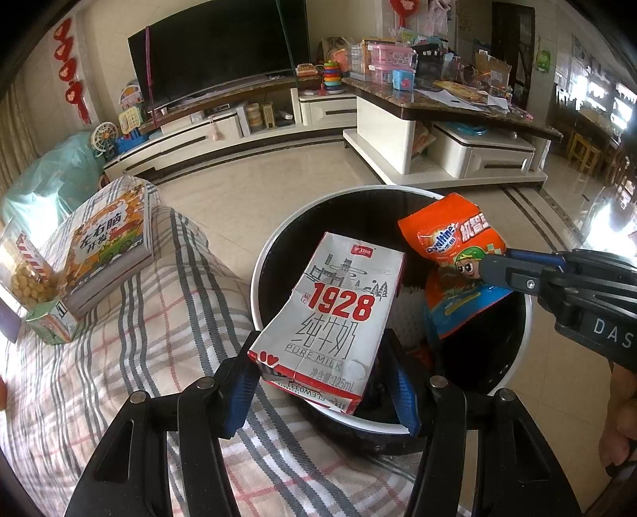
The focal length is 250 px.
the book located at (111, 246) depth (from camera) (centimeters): 20.3
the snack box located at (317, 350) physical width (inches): 1.7
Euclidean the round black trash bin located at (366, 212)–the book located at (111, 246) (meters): 0.285
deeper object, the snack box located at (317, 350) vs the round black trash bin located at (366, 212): round black trash bin
